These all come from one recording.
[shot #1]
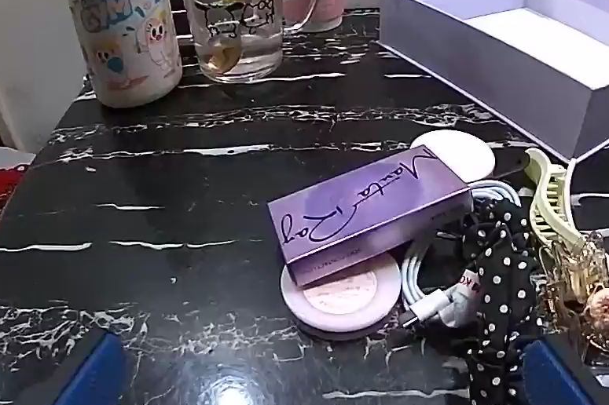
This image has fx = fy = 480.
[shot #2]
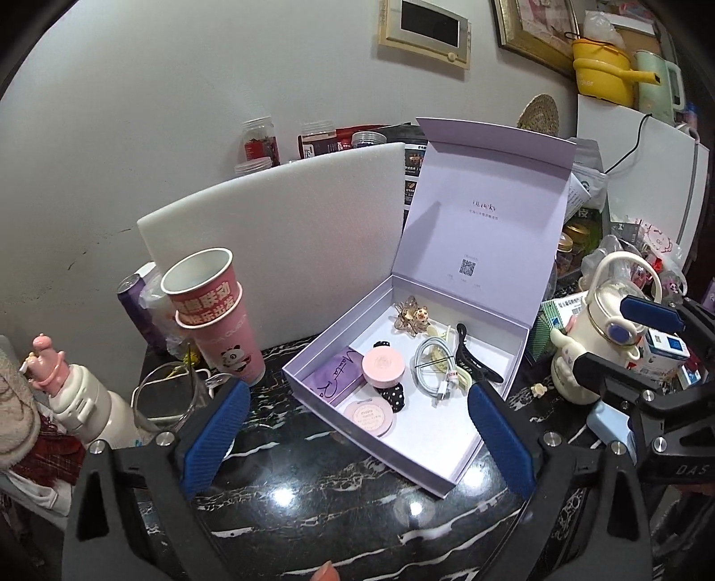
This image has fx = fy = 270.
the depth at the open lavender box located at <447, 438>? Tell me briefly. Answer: 10.5 inches or so.
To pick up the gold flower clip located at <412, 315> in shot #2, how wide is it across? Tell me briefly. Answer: About 1.7 inches across.
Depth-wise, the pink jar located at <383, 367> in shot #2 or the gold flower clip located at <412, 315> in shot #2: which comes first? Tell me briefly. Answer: The pink jar is the nearer one.
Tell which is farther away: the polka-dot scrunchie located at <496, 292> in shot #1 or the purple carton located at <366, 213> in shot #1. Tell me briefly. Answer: The purple carton, by depth.
